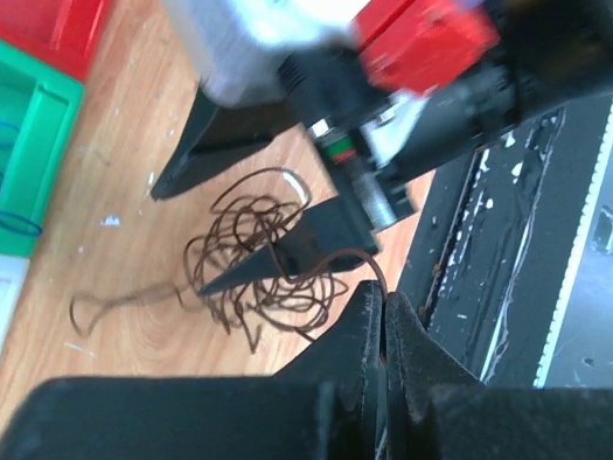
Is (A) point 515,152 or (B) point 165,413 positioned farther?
(A) point 515,152

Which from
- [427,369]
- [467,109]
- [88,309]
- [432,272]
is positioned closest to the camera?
[427,369]

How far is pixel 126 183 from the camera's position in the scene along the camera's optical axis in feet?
1.30

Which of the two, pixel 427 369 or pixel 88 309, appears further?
pixel 88 309

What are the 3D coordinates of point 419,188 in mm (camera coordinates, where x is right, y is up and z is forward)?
(99, 36, 432)

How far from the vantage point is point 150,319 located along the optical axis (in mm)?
395

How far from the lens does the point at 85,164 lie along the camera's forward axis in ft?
1.29

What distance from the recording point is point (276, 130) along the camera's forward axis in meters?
0.24

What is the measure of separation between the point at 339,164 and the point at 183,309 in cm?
27.1

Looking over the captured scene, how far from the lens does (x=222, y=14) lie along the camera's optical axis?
10.6 cm

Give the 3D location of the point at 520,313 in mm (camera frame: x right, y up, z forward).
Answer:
(195, -77, 438)

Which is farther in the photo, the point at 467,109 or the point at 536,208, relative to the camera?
the point at 536,208

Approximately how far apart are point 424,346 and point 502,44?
0.388ft

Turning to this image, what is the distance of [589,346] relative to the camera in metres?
0.45

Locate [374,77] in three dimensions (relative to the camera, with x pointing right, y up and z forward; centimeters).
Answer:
(1.6, 3.5, 11.5)

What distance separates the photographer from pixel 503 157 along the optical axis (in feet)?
1.46

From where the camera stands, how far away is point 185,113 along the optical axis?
1.327 ft

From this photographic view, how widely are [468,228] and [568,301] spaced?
0.12m

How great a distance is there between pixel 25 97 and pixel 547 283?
0.45 metres

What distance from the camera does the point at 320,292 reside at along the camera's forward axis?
1.357ft

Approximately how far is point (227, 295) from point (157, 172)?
107mm

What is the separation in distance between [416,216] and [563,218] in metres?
0.15

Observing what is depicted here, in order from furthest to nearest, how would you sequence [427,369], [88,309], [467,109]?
[88,309], [467,109], [427,369]
